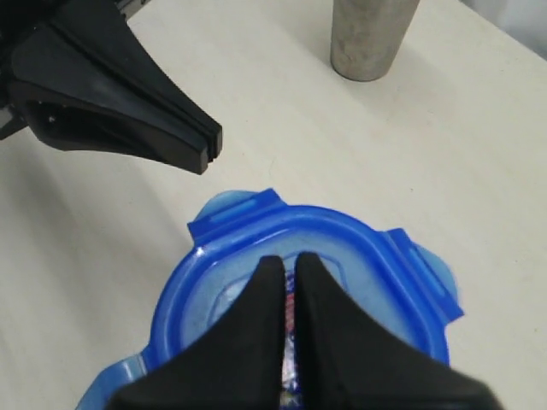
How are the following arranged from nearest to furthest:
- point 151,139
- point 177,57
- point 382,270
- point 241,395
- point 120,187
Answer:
point 241,395
point 382,270
point 151,139
point 120,187
point 177,57

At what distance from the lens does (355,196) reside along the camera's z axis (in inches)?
14.16

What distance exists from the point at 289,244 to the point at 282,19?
39.3 cm

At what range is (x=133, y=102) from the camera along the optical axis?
0.495 ft

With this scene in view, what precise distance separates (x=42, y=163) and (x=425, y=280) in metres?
0.332

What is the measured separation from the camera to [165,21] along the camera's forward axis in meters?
0.464

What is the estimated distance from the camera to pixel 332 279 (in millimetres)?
98

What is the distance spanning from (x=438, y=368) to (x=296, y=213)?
9.0 cm

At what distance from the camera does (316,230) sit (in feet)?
0.479

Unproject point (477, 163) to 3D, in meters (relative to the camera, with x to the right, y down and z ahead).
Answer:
(0.187, -0.022, 0.387)

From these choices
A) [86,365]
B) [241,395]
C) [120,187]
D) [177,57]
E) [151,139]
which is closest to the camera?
[241,395]

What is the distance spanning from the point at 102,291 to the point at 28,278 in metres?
0.054

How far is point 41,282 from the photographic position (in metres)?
0.306

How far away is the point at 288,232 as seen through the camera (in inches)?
5.76

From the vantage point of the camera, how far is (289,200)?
1.158ft

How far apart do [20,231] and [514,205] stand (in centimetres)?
40.5

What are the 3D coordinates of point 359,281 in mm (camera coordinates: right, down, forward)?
(28, 31, 138)

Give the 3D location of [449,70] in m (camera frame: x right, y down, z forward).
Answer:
(0.186, -0.123, 0.446)

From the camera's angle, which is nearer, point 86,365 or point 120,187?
point 86,365

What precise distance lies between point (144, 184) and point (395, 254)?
0.258 m

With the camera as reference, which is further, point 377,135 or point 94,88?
point 377,135

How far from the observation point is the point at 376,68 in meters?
0.415

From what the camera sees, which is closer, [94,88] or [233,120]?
[94,88]
